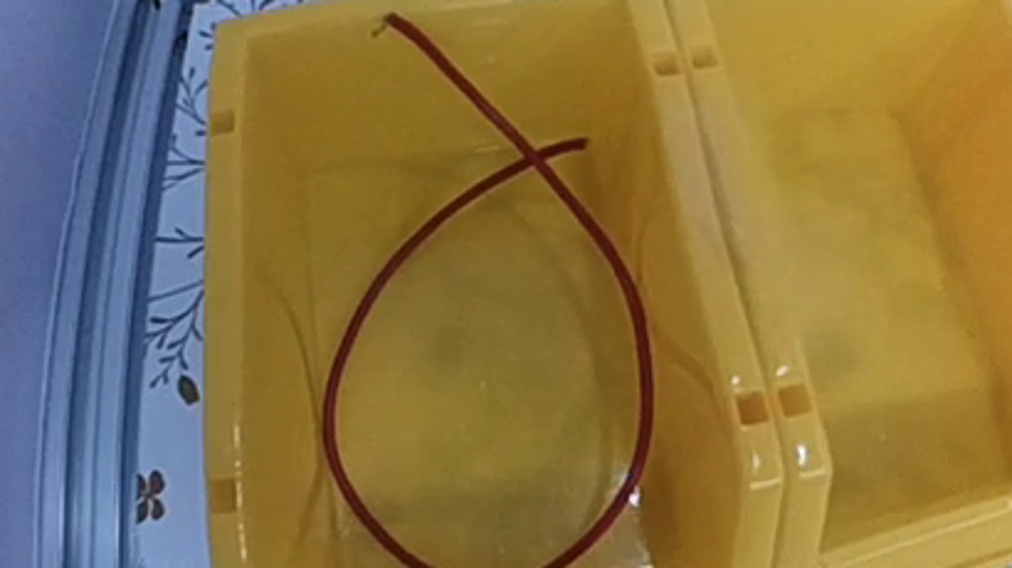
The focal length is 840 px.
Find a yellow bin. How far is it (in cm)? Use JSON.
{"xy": [487, 411], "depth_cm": 24.7}
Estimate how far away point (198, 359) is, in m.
0.248
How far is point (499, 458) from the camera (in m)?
0.243
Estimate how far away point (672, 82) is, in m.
0.206
